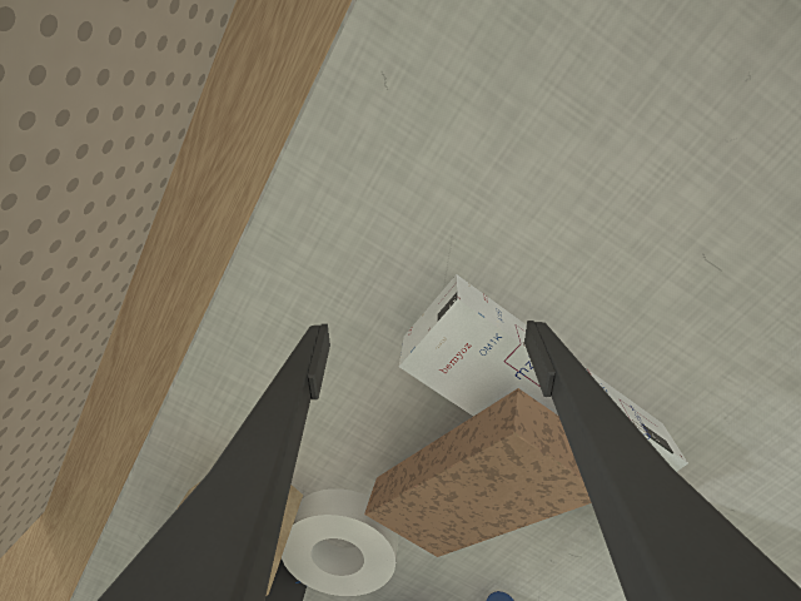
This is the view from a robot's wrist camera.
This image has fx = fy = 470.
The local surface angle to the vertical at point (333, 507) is 0 degrees.
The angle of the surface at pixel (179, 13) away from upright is 0 degrees.
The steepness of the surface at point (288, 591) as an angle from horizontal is 90 degrees.
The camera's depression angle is 65 degrees.
